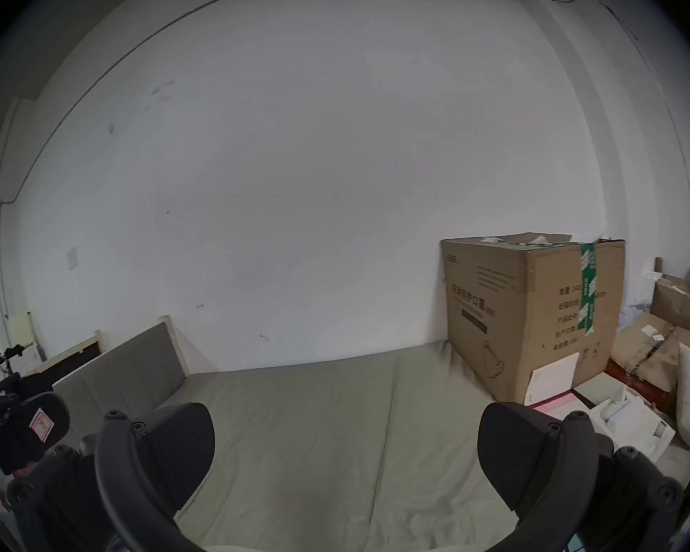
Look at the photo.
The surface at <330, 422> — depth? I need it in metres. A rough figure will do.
0.69
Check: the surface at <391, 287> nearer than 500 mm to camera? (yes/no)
No
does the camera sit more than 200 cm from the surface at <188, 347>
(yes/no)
No
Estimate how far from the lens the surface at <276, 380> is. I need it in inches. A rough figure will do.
40
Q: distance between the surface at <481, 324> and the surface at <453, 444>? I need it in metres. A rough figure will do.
0.42
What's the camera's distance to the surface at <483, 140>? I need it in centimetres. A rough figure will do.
96
